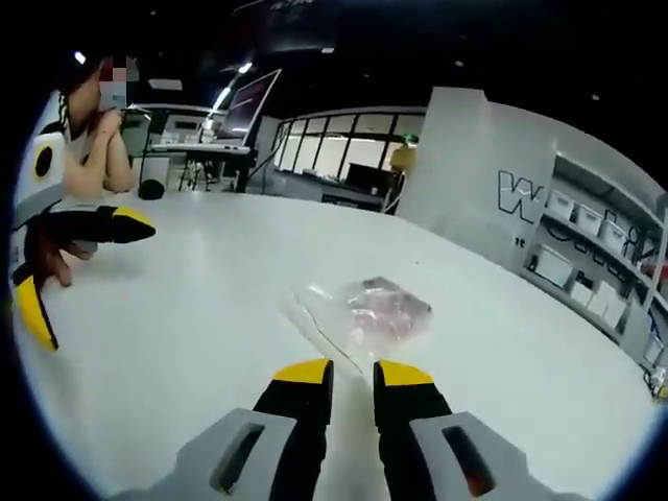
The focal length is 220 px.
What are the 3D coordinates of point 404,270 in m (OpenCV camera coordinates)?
(0.094, 0.019, 0.348)

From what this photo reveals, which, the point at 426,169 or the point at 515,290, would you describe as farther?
the point at 426,169

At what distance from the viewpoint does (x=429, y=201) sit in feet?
8.337

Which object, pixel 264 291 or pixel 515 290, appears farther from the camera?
pixel 515 290

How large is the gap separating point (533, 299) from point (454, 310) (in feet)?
1.395

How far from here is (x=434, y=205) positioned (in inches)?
98.81

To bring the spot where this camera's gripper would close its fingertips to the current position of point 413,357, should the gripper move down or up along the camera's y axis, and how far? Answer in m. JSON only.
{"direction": "down", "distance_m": 0.024}

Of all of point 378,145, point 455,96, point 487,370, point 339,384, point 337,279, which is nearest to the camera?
point 339,384

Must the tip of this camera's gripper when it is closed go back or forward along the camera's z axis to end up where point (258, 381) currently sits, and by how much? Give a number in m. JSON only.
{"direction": "back", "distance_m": 0.024}

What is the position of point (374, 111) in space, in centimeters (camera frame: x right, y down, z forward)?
(55.4, -295.1, 364.6)

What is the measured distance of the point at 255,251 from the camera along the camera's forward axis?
0.854ft

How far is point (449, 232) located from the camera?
2444 millimetres

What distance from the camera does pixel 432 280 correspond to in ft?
1.131

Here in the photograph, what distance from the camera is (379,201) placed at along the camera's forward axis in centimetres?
267.6

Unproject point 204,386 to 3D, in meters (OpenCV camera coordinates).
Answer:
(-0.076, 0.068, 0.085)

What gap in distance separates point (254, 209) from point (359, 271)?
302 mm

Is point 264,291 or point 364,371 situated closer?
point 364,371

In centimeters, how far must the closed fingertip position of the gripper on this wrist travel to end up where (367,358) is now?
2.5

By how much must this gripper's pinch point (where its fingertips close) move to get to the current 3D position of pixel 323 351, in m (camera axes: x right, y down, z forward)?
(-0.027, 0.008, 0.015)

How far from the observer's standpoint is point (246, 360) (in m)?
0.114

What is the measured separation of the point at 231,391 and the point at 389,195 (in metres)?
2.788

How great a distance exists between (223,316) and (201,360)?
0.045 meters

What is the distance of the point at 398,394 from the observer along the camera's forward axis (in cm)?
7.3

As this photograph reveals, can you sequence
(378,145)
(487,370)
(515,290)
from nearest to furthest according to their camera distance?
(487,370)
(515,290)
(378,145)

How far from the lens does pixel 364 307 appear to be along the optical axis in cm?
21.2

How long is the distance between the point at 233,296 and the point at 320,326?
78 millimetres

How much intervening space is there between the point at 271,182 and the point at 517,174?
9.941 ft
